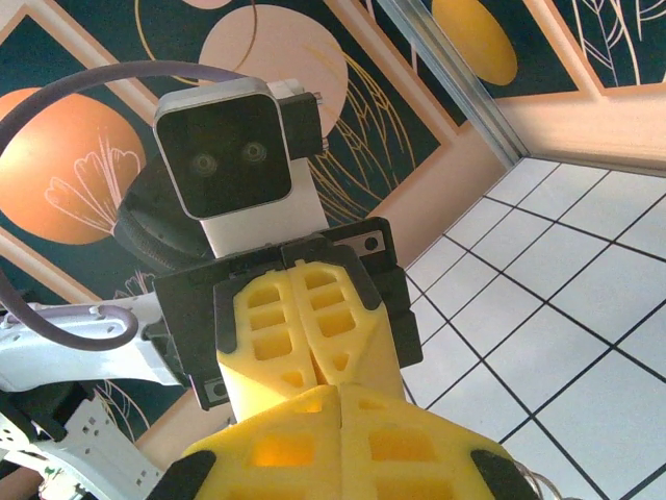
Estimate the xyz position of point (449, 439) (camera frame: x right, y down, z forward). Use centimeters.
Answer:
(1.9, 3.0, 6.6)

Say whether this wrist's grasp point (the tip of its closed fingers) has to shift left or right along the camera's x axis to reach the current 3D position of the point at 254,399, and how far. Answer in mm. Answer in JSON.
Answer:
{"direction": "left", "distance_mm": 23}

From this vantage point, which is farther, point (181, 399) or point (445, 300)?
point (181, 399)

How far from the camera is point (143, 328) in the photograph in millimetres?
292

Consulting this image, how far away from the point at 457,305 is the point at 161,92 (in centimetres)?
58.2

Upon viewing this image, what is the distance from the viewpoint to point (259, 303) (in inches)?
5.53

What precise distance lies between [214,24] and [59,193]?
38.7cm

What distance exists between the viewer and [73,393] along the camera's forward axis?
16.01 inches

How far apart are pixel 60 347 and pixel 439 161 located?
0.671 metres

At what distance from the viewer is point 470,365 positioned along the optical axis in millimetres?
496

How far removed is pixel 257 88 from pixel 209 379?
0.117 meters

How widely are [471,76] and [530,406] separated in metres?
0.555

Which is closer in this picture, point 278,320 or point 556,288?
point 278,320

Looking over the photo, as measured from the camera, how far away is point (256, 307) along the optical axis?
13.2 centimetres

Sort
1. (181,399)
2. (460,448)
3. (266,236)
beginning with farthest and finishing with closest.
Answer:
(181,399) → (266,236) → (460,448)

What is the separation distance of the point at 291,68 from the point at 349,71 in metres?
0.099

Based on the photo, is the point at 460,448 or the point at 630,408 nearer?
the point at 460,448

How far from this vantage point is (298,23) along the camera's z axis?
67.5cm

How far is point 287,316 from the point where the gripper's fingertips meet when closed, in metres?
0.040

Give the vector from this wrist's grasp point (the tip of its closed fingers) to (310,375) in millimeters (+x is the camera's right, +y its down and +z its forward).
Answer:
(-8, -3, 12)

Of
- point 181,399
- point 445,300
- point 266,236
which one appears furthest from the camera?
point 181,399

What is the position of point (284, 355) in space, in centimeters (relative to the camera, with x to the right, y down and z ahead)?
(-1.3, 2.8, 11.2)

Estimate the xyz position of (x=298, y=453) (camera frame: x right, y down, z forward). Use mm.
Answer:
(-6, 34, 71)

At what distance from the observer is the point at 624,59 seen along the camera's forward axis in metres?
0.427

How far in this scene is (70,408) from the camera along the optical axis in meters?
0.405

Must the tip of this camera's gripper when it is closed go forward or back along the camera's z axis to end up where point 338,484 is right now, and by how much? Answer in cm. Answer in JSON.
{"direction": "back", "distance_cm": 3.7}

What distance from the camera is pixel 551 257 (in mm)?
522
